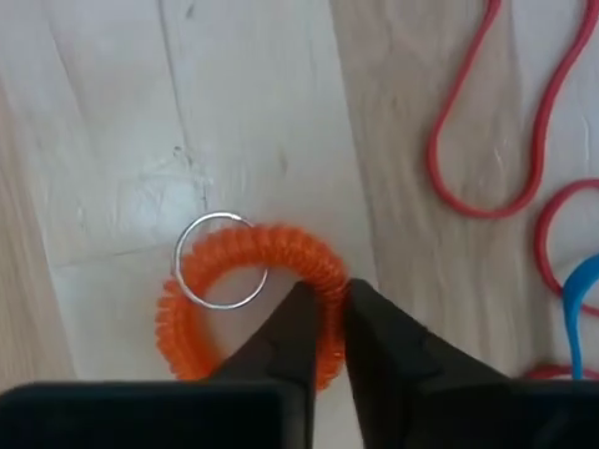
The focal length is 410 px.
[INFO] camera-to-spot at pixel (348, 344) distance: 9.1 centimetres.
[INFO] range to the spot at pixel (87, 29): 8.6 centimetres.
[INFO] the spot at pixel (345, 182) → the spot at pixel (9, 221) length: 7.7 centimetres.
[INFO] the spot at pixel (56, 286) camera range: 9.3 centimetres.
[INFO] depth to the spot at pixel (473, 257): 9.3 centimetres.
[INFO] the spot at pixel (417, 136) depth value: 9.0 centimetres.
[INFO] the spot at pixel (9, 221) z-depth: 9.1 centimetres.
